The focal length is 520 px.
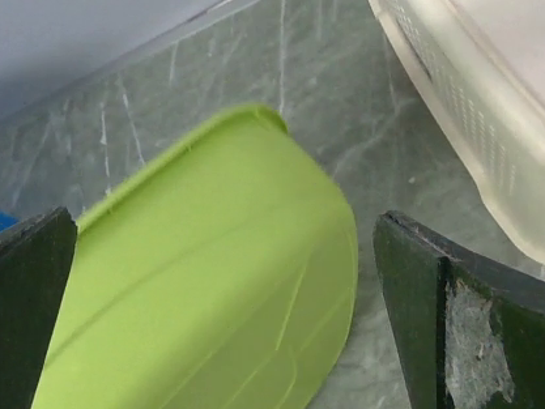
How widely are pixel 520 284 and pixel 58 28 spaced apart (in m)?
0.628

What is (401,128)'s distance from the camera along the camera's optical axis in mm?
485

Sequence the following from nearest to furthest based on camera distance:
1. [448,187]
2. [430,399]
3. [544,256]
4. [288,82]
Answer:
[430,399]
[544,256]
[448,187]
[288,82]

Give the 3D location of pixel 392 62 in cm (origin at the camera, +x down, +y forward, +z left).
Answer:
(-14.1, 50.4, -11.8)

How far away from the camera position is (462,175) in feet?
1.492

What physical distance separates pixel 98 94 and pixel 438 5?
492mm

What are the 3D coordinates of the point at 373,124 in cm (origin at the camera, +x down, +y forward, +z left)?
(-7.7, 49.7, -9.6)

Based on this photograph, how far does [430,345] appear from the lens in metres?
0.115

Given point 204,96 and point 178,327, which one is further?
point 204,96

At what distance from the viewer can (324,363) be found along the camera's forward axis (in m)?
0.415

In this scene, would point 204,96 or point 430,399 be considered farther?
point 204,96

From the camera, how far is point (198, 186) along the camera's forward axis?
9.93 inches

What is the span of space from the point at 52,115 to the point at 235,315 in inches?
21.68

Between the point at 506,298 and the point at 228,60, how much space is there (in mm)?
539

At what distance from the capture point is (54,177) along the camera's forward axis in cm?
65.3

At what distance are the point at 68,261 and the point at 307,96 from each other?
0.421 meters

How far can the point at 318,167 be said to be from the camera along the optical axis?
28.0 centimetres

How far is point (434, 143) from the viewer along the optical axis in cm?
47.1

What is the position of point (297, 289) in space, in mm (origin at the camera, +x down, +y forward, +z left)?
(44, 278, -13)

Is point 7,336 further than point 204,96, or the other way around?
point 204,96

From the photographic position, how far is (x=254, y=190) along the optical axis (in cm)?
25.5

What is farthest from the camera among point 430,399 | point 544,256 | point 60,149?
point 60,149

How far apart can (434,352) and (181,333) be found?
146 mm
